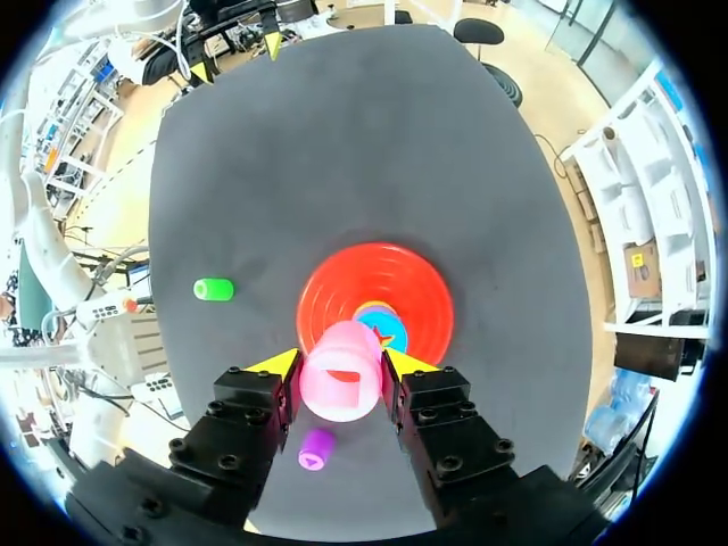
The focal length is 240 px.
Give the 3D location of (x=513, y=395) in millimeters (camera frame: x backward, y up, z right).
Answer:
(-227, -169, 213)

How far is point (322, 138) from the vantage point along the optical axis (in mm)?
294

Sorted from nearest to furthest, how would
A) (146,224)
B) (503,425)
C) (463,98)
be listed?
(503,425)
(463,98)
(146,224)

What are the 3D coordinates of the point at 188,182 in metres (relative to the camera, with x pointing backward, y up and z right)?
(-0.317, 0.139, -0.270)

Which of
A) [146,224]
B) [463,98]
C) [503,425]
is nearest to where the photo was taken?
[503,425]

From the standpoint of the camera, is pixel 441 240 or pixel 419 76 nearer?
pixel 441 240

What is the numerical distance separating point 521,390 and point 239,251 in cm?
41.8

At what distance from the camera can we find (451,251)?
25.9cm

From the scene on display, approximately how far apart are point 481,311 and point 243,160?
377 millimetres

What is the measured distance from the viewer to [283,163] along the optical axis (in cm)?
29.7

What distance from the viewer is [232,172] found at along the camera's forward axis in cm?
30.6

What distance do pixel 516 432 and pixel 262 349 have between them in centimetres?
37.5

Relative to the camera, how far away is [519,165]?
25.7 cm

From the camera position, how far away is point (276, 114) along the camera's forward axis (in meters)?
0.309

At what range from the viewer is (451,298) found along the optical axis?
0.831ft

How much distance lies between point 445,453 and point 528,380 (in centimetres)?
29.5

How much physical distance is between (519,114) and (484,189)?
18.9cm

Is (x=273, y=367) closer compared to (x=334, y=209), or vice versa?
(x=273, y=367)

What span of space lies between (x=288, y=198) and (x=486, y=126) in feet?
0.996

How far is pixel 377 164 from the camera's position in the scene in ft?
0.922

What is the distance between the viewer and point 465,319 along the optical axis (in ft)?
0.818

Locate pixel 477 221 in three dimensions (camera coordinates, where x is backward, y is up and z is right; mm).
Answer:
(-259, 54, 153)
